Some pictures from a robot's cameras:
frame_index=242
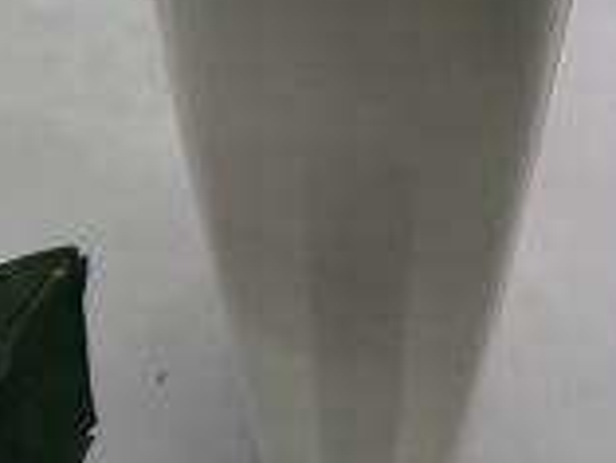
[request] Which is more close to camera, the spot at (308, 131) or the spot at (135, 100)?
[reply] the spot at (308, 131)
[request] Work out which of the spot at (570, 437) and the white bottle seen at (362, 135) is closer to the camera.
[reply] the white bottle seen at (362, 135)
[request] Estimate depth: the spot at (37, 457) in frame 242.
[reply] 8.1 cm
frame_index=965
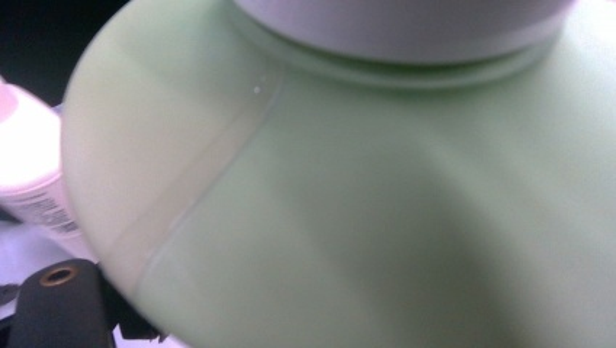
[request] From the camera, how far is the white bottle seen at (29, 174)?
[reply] 16.6 cm
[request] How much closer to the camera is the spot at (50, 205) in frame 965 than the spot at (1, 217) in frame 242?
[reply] 5.9 cm
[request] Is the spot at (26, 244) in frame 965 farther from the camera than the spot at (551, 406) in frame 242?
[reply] yes
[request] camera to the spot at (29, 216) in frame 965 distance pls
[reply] 18.1 cm
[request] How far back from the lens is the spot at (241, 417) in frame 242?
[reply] 20.0 cm
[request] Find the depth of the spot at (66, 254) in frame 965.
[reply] 30.8 cm
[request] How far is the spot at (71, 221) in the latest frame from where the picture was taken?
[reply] 19.4 cm
